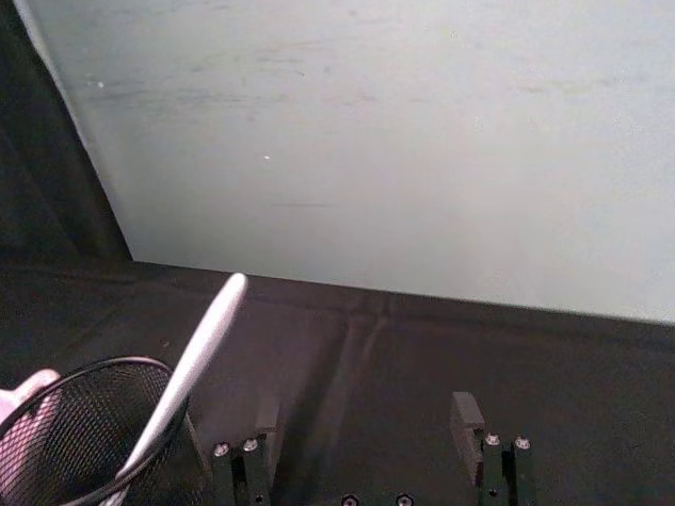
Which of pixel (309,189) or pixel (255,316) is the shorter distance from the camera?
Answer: Pixel (255,316) sits closer.
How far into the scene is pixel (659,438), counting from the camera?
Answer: About 27.2 centimetres from the camera.
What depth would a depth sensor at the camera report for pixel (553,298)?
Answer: The camera is 72.2 centimetres from pixel (553,298).
